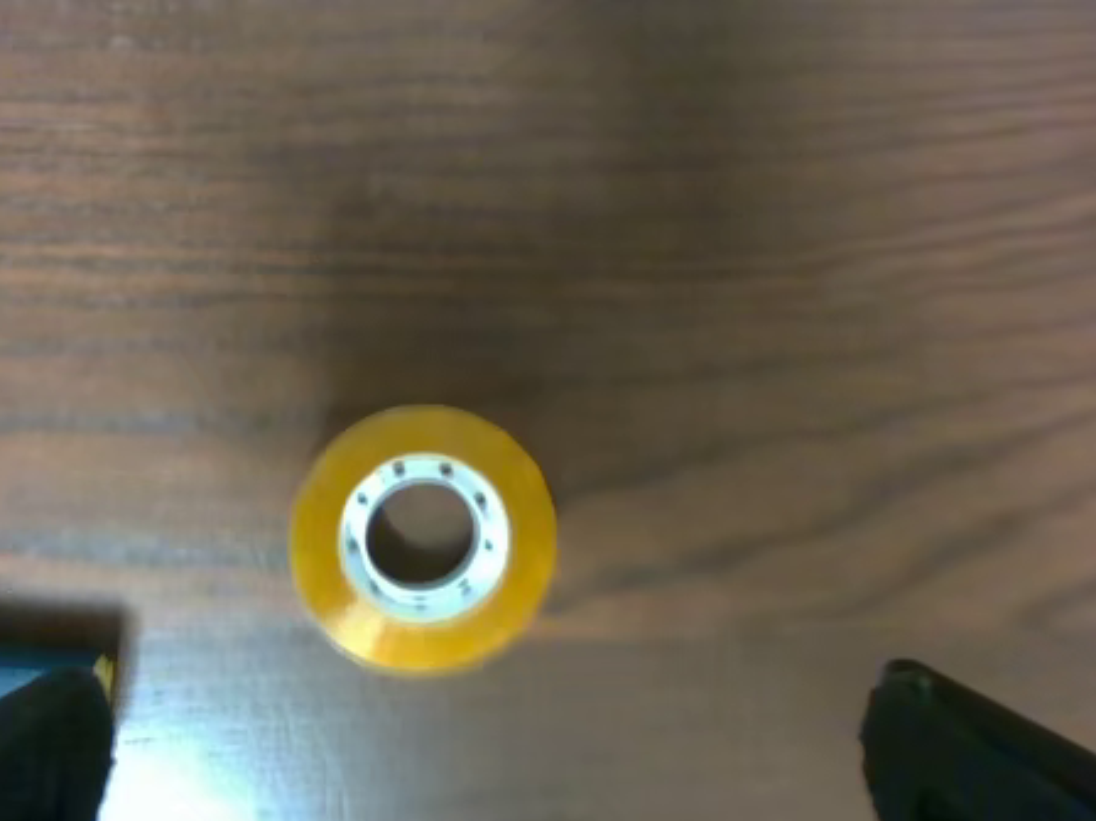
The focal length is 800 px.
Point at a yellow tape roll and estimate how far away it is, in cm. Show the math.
Pixel: (430, 626)
Edges: (424, 408), (424, 672)
Size in pixels = 672 − 408 = 264 px
Actual size ≈ 5.5 cm
Distance = focal length × actual size / size in pixels = 800 × 5.5 / 264 = 16.7 cm
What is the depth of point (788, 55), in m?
0.20
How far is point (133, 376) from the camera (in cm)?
17.4
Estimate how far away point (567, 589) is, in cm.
18.7
